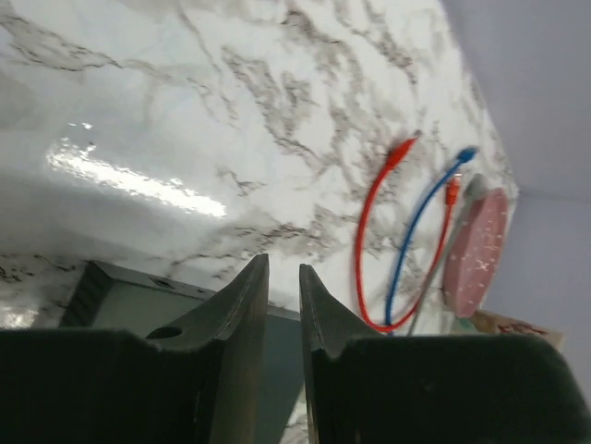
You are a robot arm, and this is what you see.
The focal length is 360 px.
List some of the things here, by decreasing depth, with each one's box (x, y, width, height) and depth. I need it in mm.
1. pink oval object: [443, 188, 66, 129]; 551 mm
2. gray cable: [407, 174, 81, 163]; 480 mm
3. blue cable: [385, 147, 91, 179]; 418 mm

